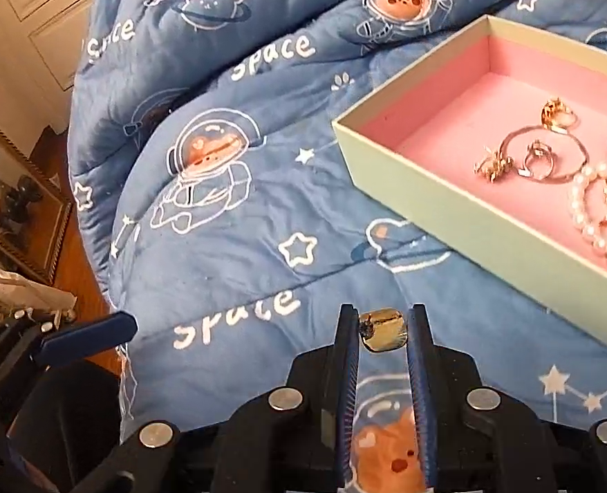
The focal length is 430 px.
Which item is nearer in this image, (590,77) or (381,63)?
(590,77)

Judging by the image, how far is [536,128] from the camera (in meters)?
0.231

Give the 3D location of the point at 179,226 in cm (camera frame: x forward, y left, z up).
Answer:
(27.4, 8.3, 1.2)

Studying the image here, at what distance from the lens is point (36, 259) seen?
57.49 inches

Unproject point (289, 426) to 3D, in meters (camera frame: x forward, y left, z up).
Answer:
(0.076, 0.004, -0.034)

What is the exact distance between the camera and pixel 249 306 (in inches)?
8.96

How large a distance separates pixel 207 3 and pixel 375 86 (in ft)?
0.511

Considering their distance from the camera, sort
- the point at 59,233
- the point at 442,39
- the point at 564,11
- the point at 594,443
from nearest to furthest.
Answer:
the point at 594,443 → the point at 564,11 → the point at 442,39 → the point at 59,233

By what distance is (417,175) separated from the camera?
18.4 centimetres

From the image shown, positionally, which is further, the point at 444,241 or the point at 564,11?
the point at 564,11

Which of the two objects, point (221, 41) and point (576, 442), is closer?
point (576, 442)

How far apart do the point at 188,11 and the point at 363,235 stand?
0.235 metres

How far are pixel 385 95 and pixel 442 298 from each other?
0.395 ft

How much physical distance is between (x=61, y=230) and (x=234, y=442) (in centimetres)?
165.9

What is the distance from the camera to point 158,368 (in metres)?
0.219

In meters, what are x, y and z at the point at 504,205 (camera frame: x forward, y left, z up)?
(0.211, -0.108, 0.021)

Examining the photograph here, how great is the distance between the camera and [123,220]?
334 mm

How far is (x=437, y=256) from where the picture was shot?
0.208 meters

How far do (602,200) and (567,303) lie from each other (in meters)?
0.079

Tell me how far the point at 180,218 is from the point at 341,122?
0.417ft

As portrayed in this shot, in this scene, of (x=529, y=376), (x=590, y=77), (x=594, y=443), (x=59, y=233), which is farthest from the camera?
(x=59, y=233)

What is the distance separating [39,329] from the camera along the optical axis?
18.8 cm

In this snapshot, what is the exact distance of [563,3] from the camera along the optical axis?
24.8cm
